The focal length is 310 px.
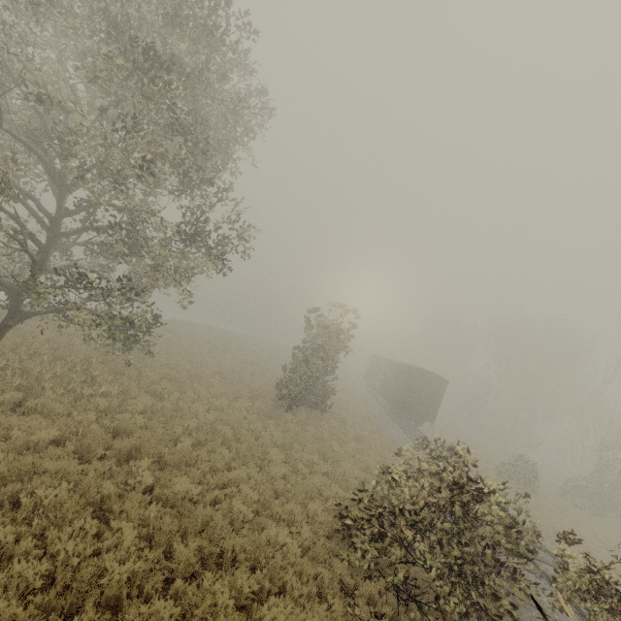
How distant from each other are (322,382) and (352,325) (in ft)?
14.2

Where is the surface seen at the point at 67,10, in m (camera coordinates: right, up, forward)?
(-5.85, 7.22, 7.47)

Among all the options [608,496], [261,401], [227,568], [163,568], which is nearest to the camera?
[163,568]

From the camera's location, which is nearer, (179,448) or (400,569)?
(400,569)

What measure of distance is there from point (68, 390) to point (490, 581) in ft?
41.7

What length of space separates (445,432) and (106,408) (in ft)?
105

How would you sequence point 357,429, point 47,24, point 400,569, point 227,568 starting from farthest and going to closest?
point 357,429
point 47,24
point 400,569
point 227,568

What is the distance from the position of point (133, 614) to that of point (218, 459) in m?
5.15

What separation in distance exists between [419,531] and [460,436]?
104 ft

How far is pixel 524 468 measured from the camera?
68.9 feet

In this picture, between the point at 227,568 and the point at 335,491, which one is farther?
the point at 335,491

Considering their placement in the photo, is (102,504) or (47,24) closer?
(102,504)

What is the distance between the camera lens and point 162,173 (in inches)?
378

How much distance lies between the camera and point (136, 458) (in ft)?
27.5

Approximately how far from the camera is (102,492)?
22.1ft

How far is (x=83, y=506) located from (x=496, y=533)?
26.0 feet

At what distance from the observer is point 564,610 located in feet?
17.1

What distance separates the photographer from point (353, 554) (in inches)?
300

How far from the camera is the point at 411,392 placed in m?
25.6

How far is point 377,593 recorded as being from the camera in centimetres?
707
